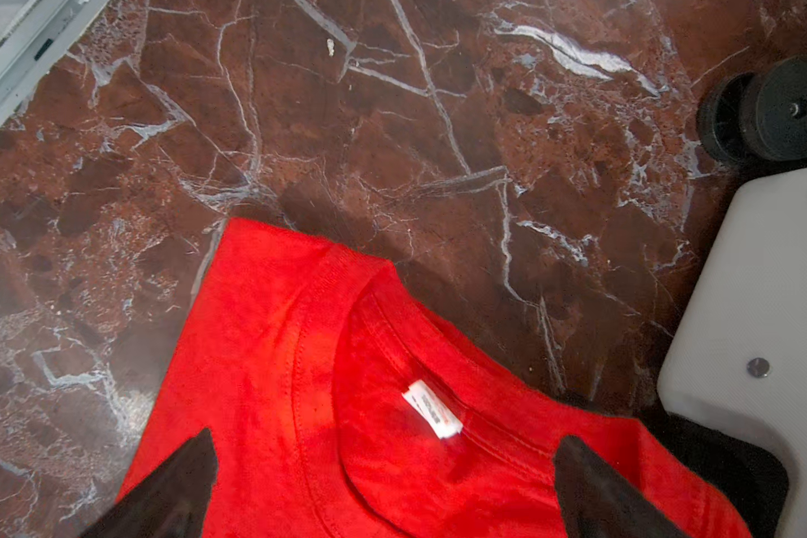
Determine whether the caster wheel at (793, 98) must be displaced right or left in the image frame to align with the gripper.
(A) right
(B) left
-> (B)
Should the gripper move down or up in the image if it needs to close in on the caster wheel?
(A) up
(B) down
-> (A)
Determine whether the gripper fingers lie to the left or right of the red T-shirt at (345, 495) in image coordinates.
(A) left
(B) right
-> (B)
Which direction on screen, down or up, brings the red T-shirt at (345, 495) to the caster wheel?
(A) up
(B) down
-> (A)
